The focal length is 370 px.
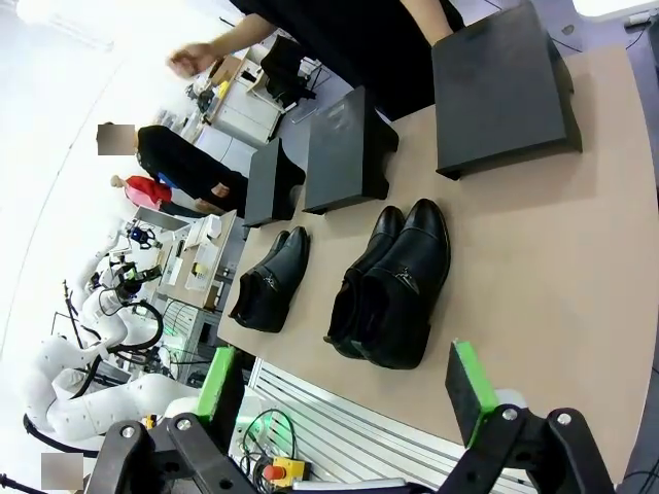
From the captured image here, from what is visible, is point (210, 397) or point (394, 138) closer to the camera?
point (210, 397)

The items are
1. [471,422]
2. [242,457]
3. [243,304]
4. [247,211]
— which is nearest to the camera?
[471,422]

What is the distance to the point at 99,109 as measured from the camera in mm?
4023

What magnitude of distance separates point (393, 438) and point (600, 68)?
29.05 inches

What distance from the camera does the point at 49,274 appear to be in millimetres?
3829

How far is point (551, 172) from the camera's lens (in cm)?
43.8

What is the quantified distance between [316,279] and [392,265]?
334 millimetres

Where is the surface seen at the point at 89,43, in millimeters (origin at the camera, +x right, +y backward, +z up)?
(-3231, -3672, 2825)

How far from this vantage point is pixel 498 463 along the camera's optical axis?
0.279ft

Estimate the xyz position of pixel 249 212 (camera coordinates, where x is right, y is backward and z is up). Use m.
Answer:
(-0.253, -1.148, 0.132)

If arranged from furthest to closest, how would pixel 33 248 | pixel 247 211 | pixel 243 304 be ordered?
pixel 33 248, pixel 247 211, pixel 243 304

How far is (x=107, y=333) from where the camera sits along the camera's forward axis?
1.02m

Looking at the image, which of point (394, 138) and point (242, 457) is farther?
point (242, 457)

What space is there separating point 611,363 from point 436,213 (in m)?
0.34

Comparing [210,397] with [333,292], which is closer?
[210,397]

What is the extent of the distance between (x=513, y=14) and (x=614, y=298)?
41.4 centimetres

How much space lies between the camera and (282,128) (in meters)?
4.01

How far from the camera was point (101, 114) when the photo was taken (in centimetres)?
405.5

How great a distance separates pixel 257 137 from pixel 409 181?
3456 mm

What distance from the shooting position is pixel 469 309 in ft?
1.58

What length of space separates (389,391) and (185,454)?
0.49 m

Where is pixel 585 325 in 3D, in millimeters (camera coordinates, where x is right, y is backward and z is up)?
(282, -340, -79)

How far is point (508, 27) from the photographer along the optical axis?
1.413ft
